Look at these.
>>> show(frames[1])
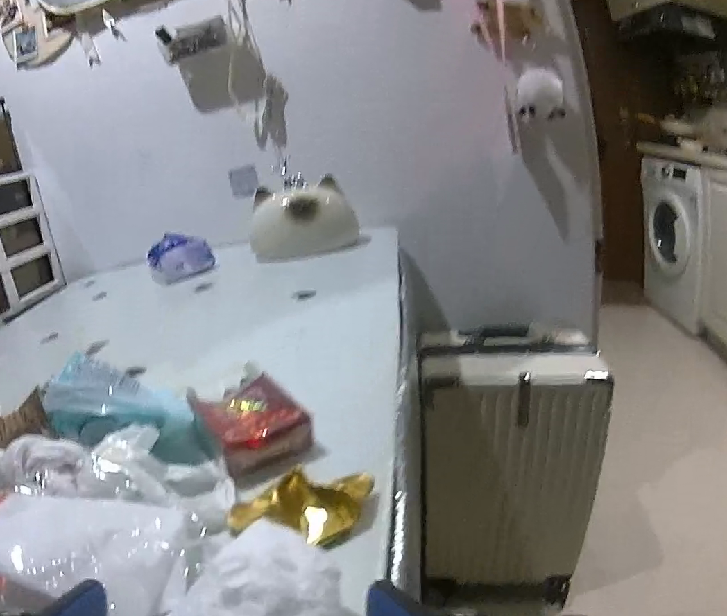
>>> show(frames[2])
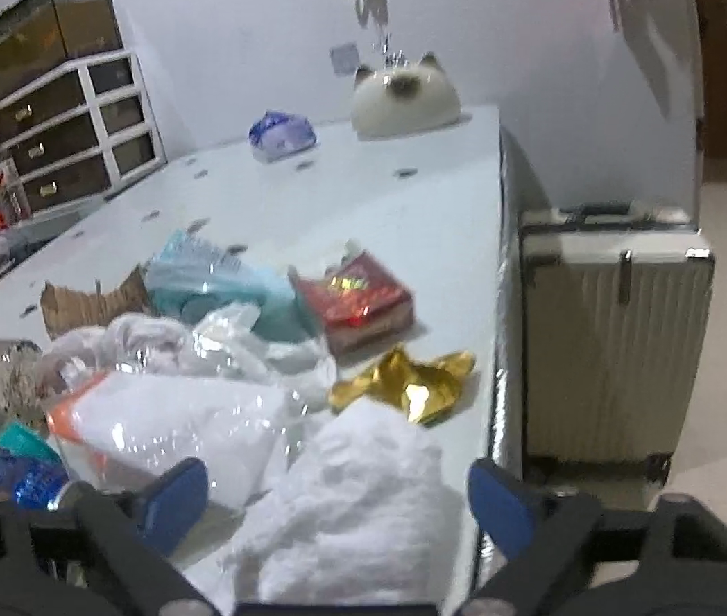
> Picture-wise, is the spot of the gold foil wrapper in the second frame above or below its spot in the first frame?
Above.
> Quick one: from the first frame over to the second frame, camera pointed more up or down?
Down.
